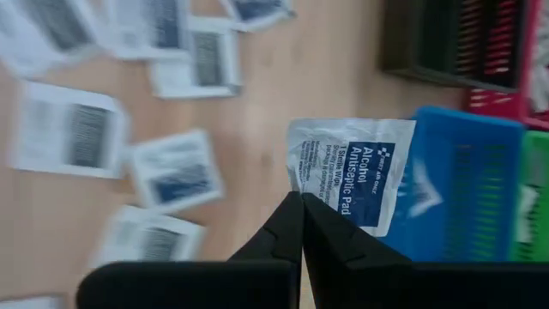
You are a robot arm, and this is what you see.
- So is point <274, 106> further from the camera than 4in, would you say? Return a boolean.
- true
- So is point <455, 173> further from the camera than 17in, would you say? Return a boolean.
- false
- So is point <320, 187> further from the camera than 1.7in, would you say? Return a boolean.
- true
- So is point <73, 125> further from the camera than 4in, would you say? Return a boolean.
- true
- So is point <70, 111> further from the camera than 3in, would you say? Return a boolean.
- true
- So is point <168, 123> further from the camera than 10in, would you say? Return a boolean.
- false
